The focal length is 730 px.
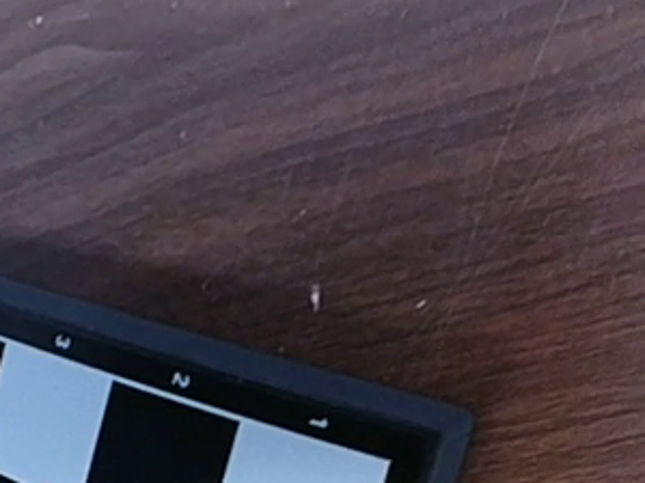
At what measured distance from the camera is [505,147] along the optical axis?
0.551ft

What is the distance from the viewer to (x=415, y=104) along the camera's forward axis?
174 millimetres

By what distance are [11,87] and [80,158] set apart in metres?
0.037

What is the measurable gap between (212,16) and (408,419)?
11.7cm

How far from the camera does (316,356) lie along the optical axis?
0.548 feet

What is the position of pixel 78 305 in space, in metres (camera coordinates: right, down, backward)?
(-0.057, 0.015, -0.163)

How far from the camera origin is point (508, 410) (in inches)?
6.15

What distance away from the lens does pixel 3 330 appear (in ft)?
0.546

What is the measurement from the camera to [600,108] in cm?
16.5

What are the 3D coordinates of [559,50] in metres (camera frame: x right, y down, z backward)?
(0.059, -0.047, -0.170)

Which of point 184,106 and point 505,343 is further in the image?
point 184,106

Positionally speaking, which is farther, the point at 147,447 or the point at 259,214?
the point at 259,214

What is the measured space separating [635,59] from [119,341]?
0.140 metres

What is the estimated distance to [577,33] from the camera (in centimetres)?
17.0

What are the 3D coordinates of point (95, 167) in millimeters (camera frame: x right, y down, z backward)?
(-60, -20, -188)

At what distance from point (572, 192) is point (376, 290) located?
0.051 meters

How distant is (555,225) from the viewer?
0.162 meters

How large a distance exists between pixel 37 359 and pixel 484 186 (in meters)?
0.112

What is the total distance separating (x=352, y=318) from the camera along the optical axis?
0.167 meters

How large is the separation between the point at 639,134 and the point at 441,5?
0.190 ft
